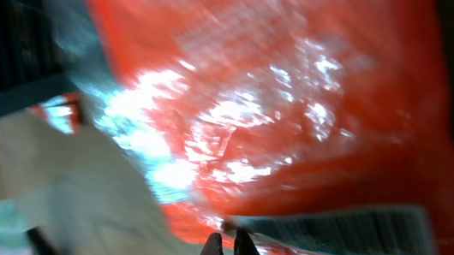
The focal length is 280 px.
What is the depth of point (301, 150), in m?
0.083
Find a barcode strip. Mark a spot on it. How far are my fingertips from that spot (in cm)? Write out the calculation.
Where the fingertips would meet: pixel (223, 254), depth ≈ 9.5 cm
Barcode strip: pixel (338, 230), depth ≈ 8.4 cm
Forward = object depth − fingertip depth = 8.4 − 9.5 = -1.1 cm
Right of the fingertips ≈ 3.5 cm
Down from the fingertips ≈ -1.1 cm
Distance = √(forward² + right² + down²) = √((-1.1)² + 3.5² + (-1.1)²) = 3.8 cm
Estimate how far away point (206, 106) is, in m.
0.103
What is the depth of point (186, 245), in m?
0.154
